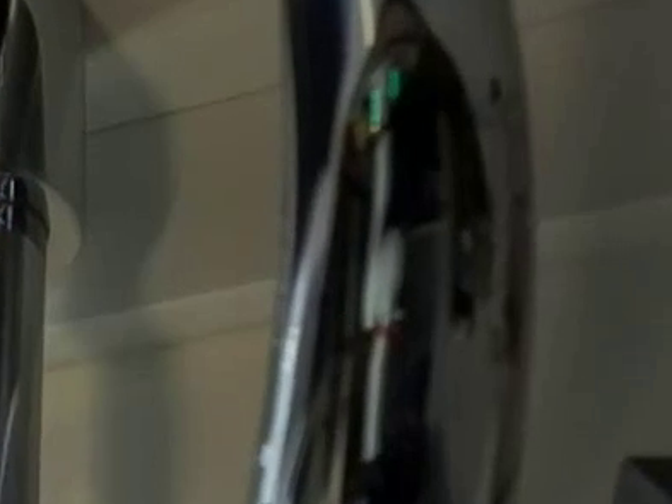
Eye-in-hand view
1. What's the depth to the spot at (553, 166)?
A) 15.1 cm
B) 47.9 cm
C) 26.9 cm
B
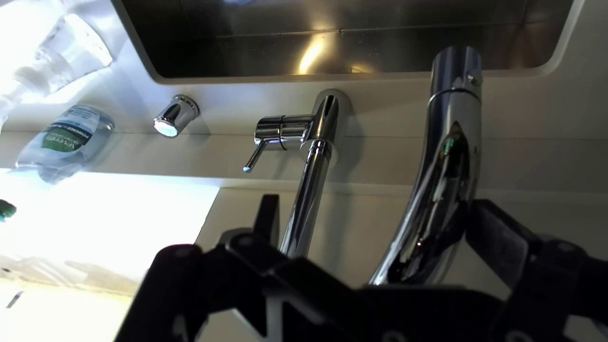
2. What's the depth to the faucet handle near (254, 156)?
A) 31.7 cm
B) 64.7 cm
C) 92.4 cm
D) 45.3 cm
D
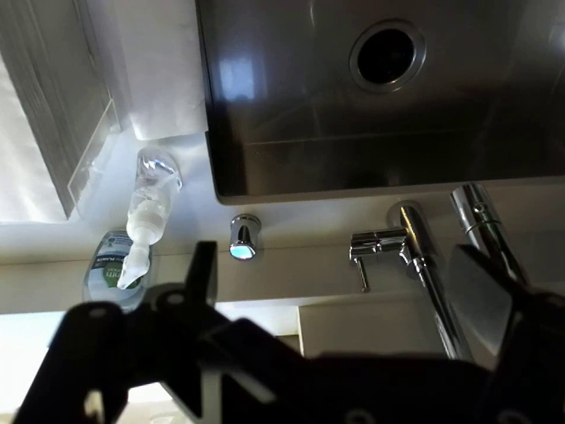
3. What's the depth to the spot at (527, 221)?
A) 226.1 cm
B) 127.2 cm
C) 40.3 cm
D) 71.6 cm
D
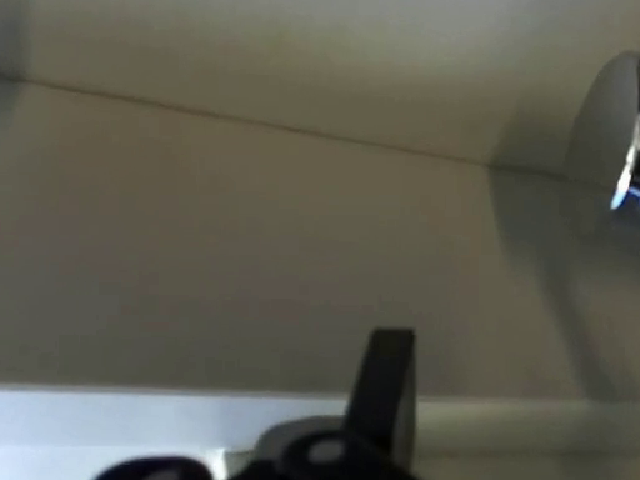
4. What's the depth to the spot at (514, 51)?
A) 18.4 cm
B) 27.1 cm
B
